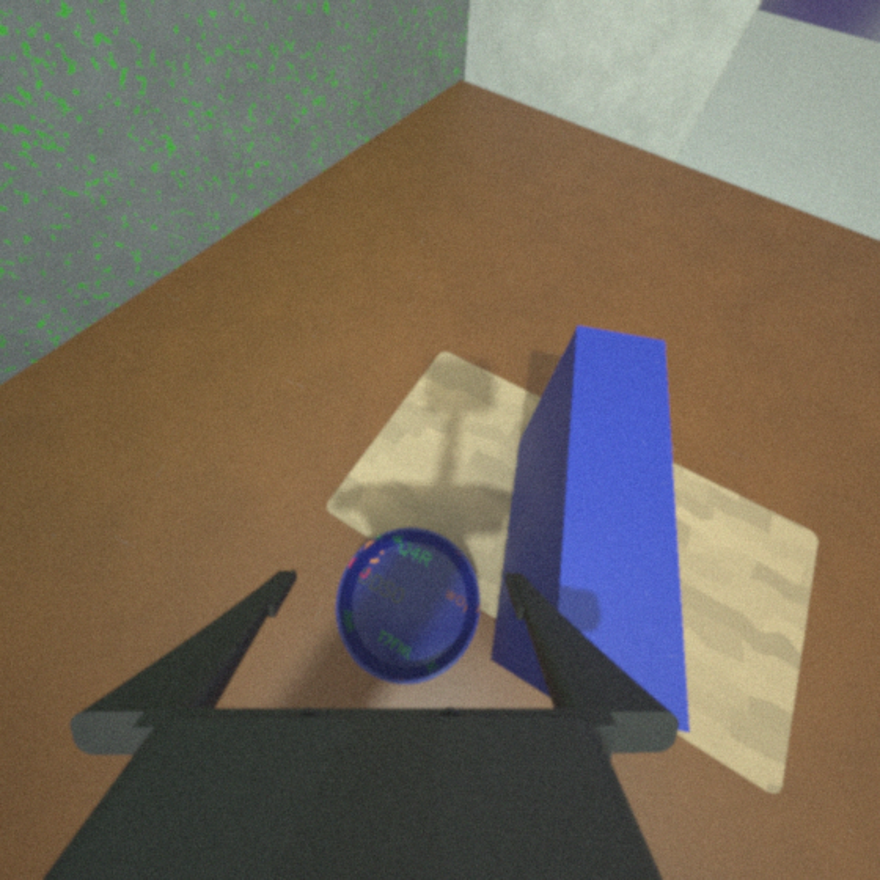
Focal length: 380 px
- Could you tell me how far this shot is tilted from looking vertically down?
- Approximately 26 deg.
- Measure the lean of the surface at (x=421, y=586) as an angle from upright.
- Approximately 90 deg.
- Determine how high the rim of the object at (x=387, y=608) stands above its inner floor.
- Approximately 0.022 m.
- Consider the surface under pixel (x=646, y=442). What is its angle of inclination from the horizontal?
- Approximately 0 deg.
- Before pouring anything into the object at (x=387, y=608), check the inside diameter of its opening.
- Approximately 0.107 m.
